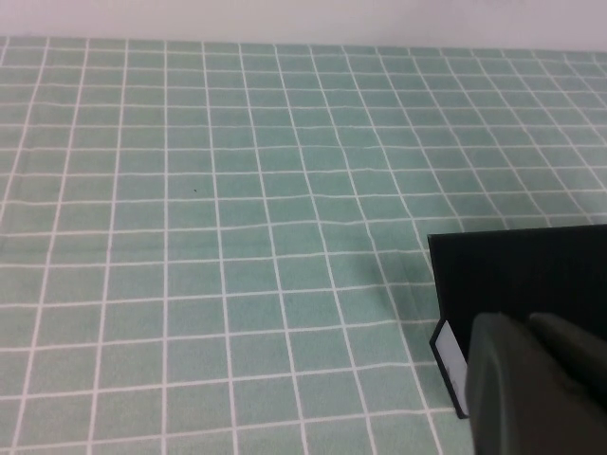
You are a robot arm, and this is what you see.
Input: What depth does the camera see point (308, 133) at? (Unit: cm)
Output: That's 65.8 cm.
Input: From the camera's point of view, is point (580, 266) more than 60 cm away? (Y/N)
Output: N.
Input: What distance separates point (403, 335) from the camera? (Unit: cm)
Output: That's 47.0 cm.
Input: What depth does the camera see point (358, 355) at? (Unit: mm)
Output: The depth is 452 mm.
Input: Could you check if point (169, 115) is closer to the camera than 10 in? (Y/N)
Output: N.
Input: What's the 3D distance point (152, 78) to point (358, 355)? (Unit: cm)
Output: Straight line: 44.7 cm.
